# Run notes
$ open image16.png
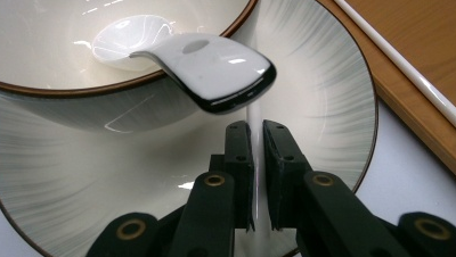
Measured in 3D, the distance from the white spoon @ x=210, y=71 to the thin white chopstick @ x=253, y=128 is 54 millimeters.
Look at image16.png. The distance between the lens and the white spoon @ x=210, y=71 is 49 millimeters.
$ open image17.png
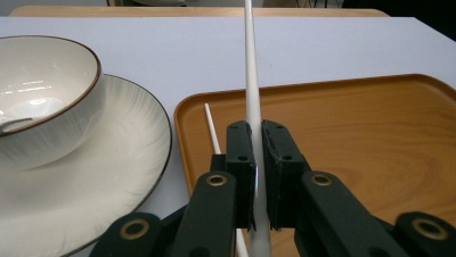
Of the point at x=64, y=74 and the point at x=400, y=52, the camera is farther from the point at x=400, y=52.
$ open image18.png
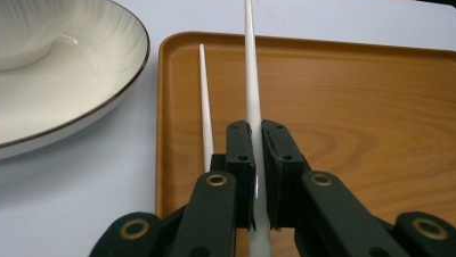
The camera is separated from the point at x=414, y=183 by 162 millimeters.
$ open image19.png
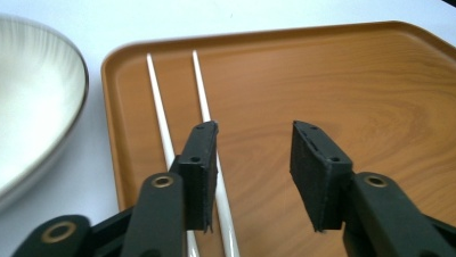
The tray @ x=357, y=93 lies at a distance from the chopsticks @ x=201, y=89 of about 140 millimeters.
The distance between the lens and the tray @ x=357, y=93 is 221 millimeters.
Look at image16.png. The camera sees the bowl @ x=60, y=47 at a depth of 114 millimeters.
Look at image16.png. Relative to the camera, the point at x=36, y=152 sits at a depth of 117 millimeters.
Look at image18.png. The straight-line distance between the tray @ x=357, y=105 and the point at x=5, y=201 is 242 millimeters.
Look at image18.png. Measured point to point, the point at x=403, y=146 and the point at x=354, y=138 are 40 millimeters apart.
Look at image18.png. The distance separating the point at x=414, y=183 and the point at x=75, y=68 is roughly 246 millimeters.
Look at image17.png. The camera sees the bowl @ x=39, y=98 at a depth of 207 millimeters.
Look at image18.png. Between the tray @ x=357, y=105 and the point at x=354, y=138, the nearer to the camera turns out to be the point at x=354, y=138.
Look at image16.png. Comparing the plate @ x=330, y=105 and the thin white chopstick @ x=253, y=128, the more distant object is the plate.
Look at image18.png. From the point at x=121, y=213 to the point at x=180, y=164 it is 39 millimeters.
